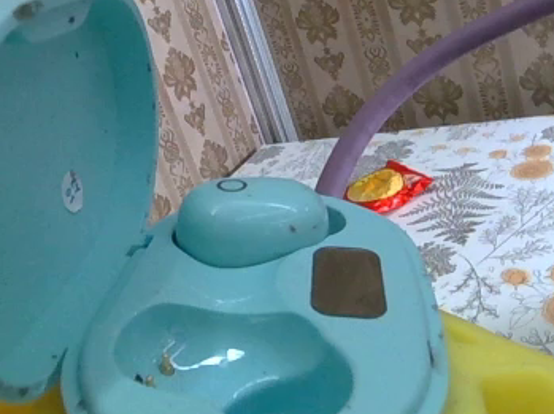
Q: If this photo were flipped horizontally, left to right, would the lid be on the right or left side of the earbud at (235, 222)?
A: right
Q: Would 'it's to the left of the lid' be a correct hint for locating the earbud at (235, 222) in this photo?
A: no
